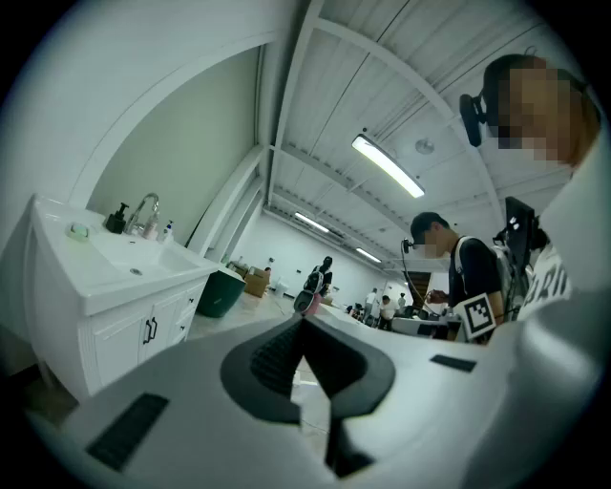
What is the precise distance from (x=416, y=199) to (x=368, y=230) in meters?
1.928

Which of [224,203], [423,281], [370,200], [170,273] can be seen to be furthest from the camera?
[423,281]

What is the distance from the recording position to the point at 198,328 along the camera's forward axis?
120.9 cm

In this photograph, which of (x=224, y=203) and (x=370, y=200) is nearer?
(x=224, y=203)

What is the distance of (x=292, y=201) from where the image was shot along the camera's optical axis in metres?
3.910

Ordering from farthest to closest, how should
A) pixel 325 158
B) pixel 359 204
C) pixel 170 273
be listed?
pixel 359 204
pixel 325 158
pixel 170 273

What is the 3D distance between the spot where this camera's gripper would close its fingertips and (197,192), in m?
1.804

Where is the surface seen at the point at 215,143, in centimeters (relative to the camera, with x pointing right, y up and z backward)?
(-88.2, 101.0, -113.8)

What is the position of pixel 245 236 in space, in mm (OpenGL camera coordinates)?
(-1737, 247, -4169)

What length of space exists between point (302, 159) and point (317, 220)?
7.405 ft

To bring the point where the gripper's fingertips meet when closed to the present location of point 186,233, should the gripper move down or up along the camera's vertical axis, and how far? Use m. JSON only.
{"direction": "up", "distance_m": 0.190}

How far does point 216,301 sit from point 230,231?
1.588 metres

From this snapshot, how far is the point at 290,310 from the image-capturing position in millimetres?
3322

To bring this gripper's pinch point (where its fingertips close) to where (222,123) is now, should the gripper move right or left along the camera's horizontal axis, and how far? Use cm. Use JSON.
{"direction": "left", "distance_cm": 78.3}

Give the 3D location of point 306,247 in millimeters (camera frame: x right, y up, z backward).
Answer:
(110, -110, -4810)

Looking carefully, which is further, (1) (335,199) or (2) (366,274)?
(2) (366,274)

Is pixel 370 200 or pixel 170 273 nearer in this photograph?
pixel 170 273

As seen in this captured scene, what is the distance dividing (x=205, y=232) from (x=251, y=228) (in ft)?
9.227

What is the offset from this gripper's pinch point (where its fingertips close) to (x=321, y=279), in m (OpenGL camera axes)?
(0.322, -0.599, -2.537)

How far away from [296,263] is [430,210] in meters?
3.883

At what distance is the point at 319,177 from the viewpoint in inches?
108.63

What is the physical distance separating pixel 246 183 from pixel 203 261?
223.7 centimetres

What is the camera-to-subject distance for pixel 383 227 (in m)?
3.451

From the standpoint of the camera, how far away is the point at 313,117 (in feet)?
5.133

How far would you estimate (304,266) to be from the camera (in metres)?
4.781

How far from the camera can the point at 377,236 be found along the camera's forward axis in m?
4.042

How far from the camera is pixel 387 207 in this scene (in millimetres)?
2688
